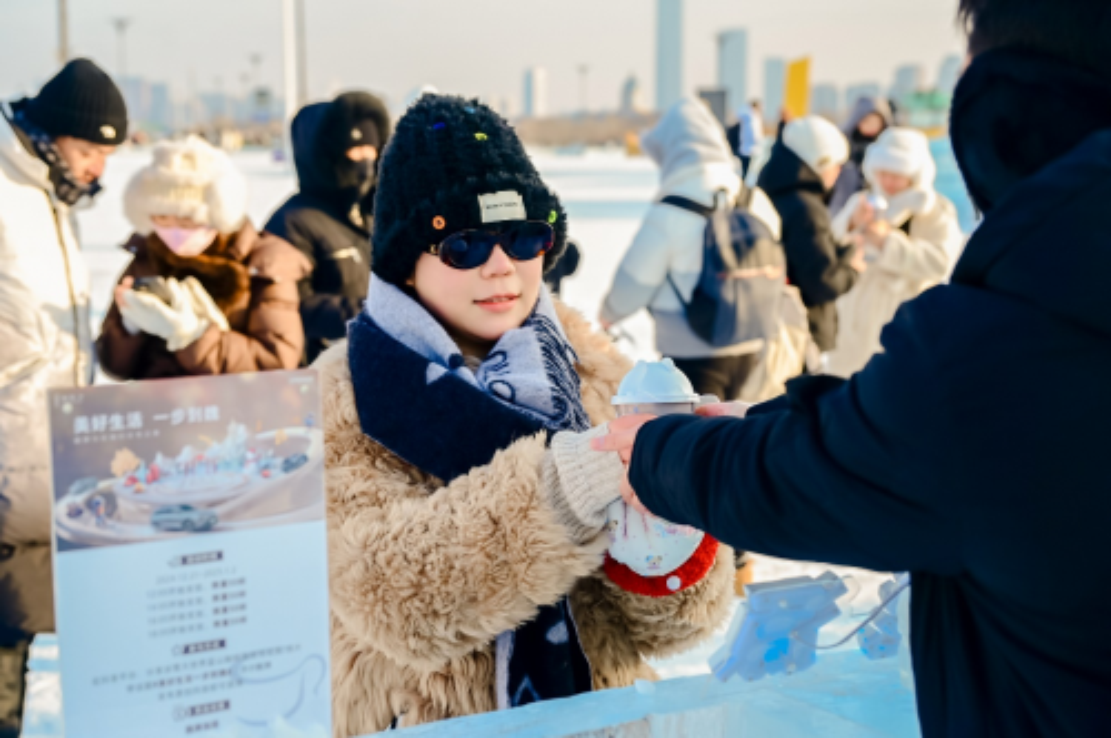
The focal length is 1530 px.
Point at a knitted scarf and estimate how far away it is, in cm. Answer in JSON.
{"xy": [469, 436], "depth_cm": 189.7}
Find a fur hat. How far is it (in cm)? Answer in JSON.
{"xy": [454, 183], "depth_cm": 196.8}
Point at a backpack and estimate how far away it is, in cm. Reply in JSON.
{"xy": [734, 274], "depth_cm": 371.8}
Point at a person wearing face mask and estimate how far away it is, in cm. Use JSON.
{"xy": [334, 210], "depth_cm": 377.4}
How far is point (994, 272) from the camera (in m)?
1.304
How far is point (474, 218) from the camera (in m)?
1.978
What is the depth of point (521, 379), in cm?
193.9
